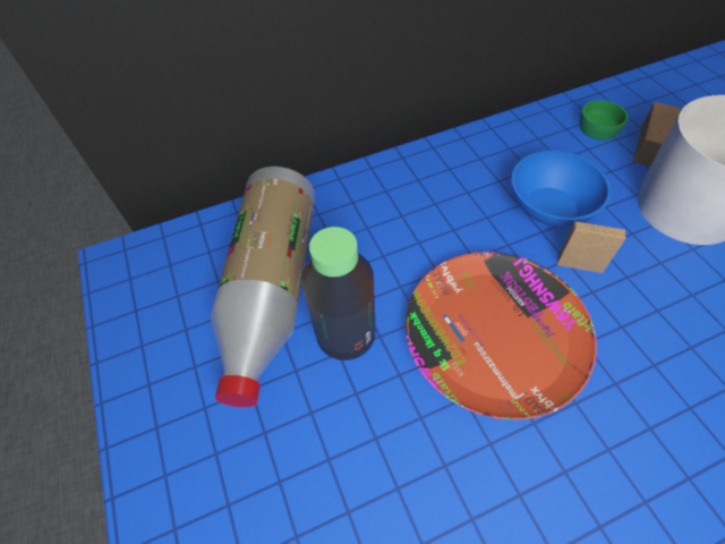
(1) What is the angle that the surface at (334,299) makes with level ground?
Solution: 63 degrees
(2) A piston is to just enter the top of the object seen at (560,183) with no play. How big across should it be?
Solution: 0.083m
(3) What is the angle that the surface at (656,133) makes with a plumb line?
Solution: 90 degrees
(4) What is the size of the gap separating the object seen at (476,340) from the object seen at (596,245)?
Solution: 0.019m
